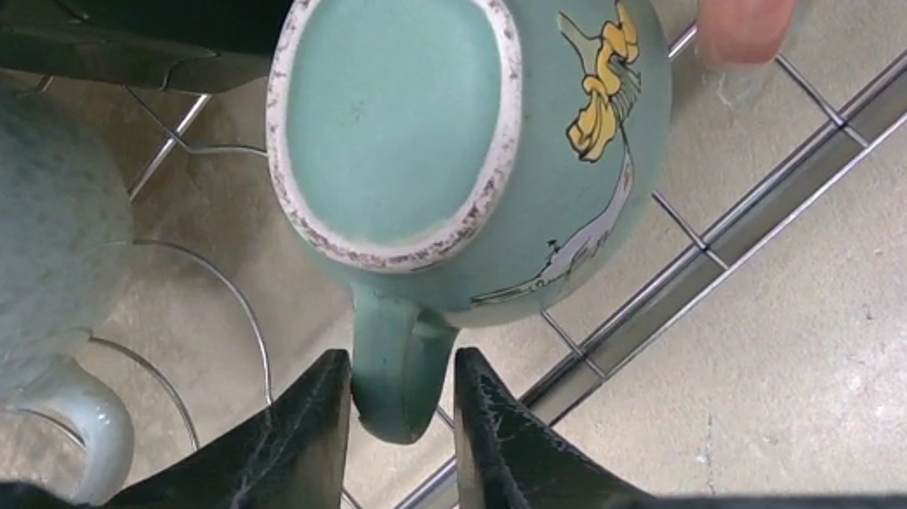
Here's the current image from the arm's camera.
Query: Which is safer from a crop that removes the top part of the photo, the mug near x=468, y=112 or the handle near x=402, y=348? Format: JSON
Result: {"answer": "the handle"}
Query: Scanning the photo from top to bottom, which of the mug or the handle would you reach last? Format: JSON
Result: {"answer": "the handle"}
